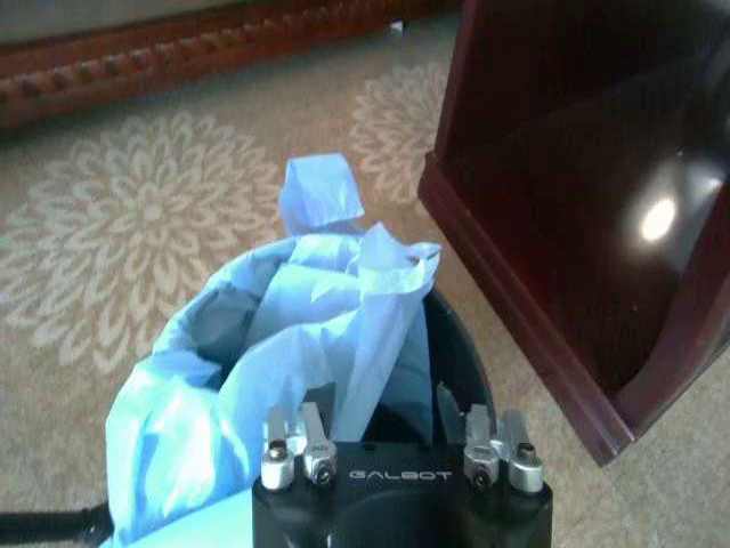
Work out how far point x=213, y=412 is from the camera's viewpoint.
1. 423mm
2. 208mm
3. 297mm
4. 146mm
2

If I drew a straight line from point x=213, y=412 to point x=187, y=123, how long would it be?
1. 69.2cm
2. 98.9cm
1

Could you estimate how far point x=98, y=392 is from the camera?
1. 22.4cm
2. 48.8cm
2

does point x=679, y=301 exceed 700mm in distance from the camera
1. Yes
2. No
2

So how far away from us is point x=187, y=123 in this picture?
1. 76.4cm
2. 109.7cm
1

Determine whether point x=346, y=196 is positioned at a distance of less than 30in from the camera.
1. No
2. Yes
2

